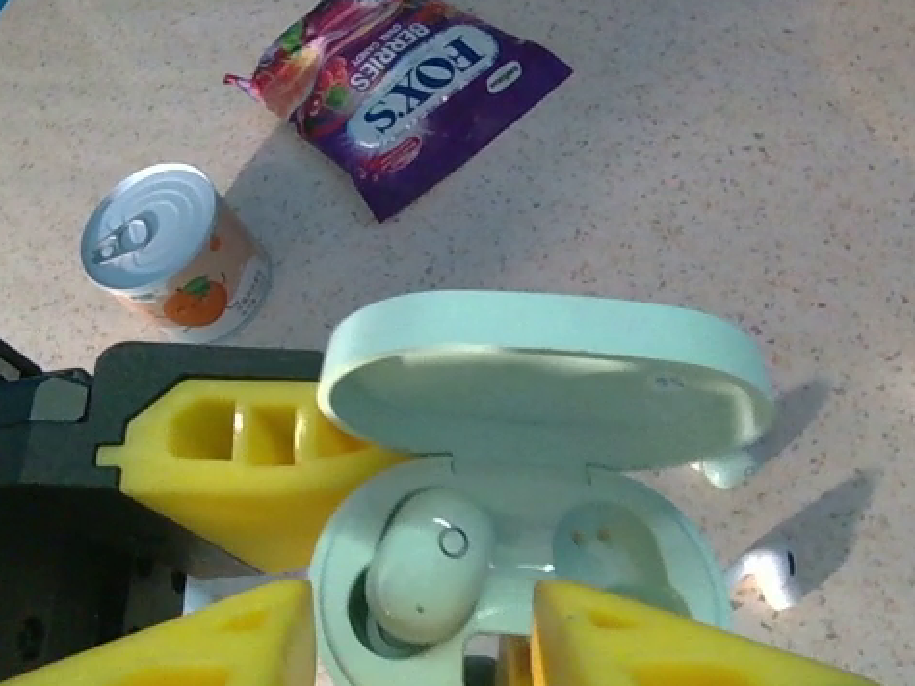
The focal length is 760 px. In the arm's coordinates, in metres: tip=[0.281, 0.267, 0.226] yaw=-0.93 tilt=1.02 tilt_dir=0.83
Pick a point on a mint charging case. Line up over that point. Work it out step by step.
Mint charging case: pixel (511, 642)
Spot straight below the gripper: (437, 629)
Gap right in the image ≈ 0.008 m
Gap up in the image ≈ -0.001 m
Image right, in the arm's axes = (cos(yaw), sin(yaw)) = (cos(-0.93), sin(-0.93)) = (0.598, -0.802)
Image up, in the arm's axes = (-sin(yaw), cos(yaw)) = (0.802, 0.598)
Move = gap right * image right + gap up * image up = 0.008 * (0.598, -0.802) + (-0.001) * (0.802, 0.598) = (0.004, -0.007) m
Target = tip + move = (0.281, 0.267) + (0.004, -0.007) = (0.285, 0.260) m
Length of the move = sqrt(0.004^2 + (-0.007)^2) = 0.008 m
Already lined up (within 0.02 m)? 0.008 < 0.02, so yes
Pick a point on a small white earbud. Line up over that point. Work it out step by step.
Small white earbud: pixel (767, 575)
Spot straight below the gripper: (437, 629)
Gap right in the image ≈ 0.066 m
Gap up in the image ≈ 0.045 m
Image right, in the arm's axes = (cos(yaw), sin(yaw)) = (cos(-0.93), sin(-0.93)) = (0.598, -0.802)
Image up, in the arm's axes = (-sin(yaw), cos(yaw)) = (0.802, 0.598)
Move = gap right * image right + gap up * image up = 0.066 * (0.598, -0.802) + 0.045 * (0.802, 0.598) = (0.076, -0.026) m
Target = tip + move = (0.281, 0.267) + (0.076, -0.026) = (0.357, 0.241) m
Length of the move = sqrt(0.076^2 + (-0.026)^2) = 0.080 m
Already lined up (within 0.02 m)? 0.080 >= 0.02, so no
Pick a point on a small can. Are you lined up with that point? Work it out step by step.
Small can: pixel (170, 247)
Spot straight below the gripper: (437, 629)
Gap right in the image ≈ -0.167 m
Gap up in the image ≈ 0.202 m
Image right, in the arm's axes = (cos(yaw), sin(yaw)) = (cos(-0.93), sin(-0.93)) = (0.598, -0.802)
Image up, in the arm's axes = (-sin(yaw), cos(yaw)) = (0.802, 0.598)
Move = gap right * image right + gap up * image up = -0.167 * (0.598, -0.802) + 0.202 * (0.802, 0.598) = (0.062, 0.255) m
Target = tip + move = (0.281, 0.267) + (0.062, 0.255) = (0.343, 0.522) m
Length of the move = sqrt(0.062^2 + 0.255^2) = 0.262 m
Lined up (within 0.02 m)? 0.262 >= 0.02, so no
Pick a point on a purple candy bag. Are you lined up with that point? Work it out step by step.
Purple candy bag: pixel (403, 83)
Spot straight below the gripper: (437, 629)
Gap right in the image ≈ -0.059 m
Gap up in the image ≈ 0.304 m
Image right, in the arm's axes = (cos(yaw), sin(yaw)) = (cos(-0.93), sin(-0.93)) = (0.598, -0.802)
Image up, in the arm's axes = (-sin(yaw), cos(yaw)) = (0.802, 0.598)
Move = gap right * image right + gap up * image up = -0.059 * (0.598, -0.802) + 0.304 * (0.802, 0.598) = (0.209, 0.229) m
Target = tip + move = (0.281, 0.267) + (0.209, 0.229) = (0.490, 0.496) m
Length of the move = sqrt(0.209^2 + 0.229^2) = 0.310 m
Lined up (within 0.02 m)? 0.310 >= 0.02, so no
